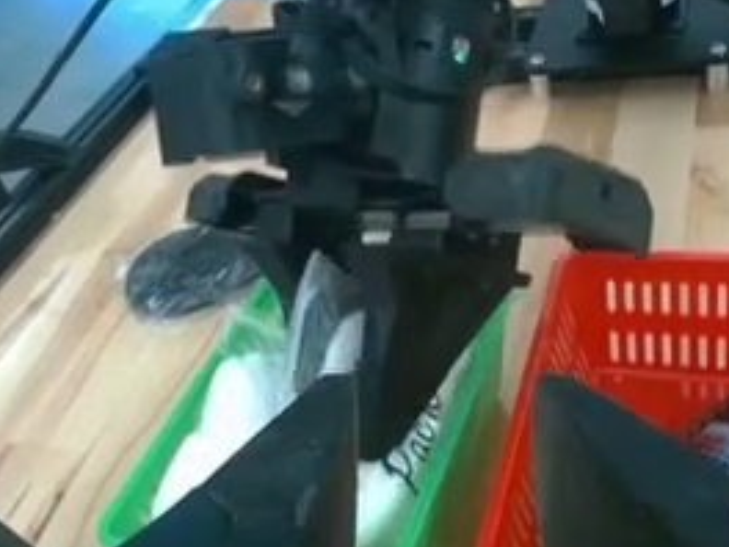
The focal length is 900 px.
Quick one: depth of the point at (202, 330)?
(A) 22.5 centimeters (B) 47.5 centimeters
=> B
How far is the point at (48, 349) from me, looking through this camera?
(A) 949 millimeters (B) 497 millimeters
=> B
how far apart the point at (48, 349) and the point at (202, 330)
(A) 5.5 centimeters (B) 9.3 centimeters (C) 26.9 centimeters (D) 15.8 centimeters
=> B
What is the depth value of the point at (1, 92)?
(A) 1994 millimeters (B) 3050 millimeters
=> B
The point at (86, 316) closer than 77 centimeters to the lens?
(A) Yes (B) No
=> A
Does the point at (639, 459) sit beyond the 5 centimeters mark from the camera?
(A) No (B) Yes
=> B
